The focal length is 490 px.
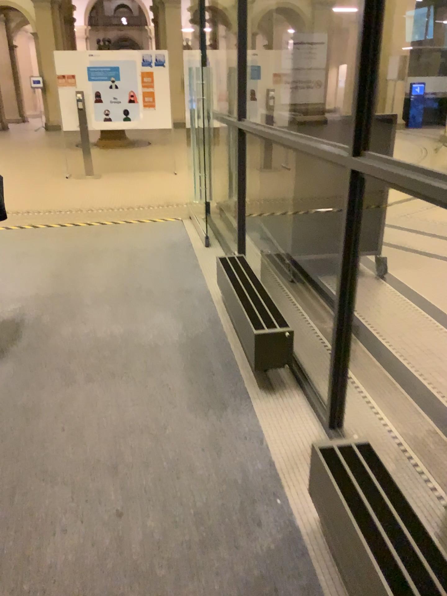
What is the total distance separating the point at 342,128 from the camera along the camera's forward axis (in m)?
4.14

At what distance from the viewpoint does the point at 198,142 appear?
174 inches

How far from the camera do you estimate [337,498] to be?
1.40 m

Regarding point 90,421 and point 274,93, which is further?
point 274,93

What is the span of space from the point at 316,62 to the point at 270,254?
207 centimetres

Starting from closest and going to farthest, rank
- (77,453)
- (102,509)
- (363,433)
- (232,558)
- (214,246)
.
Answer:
(232,558) → (102,509) → (77,453) → (363,433) → (214,246)

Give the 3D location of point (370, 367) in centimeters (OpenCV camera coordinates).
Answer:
(75, 39, 251)

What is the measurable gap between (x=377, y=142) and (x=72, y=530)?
10.7 feet

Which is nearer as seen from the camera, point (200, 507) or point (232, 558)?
point (232, 558)

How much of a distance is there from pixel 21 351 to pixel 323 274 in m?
2.25

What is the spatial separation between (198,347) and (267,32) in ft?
10.6

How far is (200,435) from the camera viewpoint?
2.11 metres

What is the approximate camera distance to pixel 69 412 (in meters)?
2.27

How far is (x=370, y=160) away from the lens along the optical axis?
5.10 ft

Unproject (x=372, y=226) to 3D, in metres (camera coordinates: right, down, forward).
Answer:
(0.49, -0.21, 1.61)

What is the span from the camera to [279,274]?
3.33 metres

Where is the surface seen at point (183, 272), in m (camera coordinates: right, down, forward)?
(-0.31, -0.15, 3.95)

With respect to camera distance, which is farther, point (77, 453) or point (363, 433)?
point (363, 433)

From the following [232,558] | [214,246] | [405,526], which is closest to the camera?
[405,526]

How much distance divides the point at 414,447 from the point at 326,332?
0.72 meters

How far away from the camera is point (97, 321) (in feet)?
10.4

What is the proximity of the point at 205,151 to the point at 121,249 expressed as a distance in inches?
46.2

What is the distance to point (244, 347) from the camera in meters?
2.79
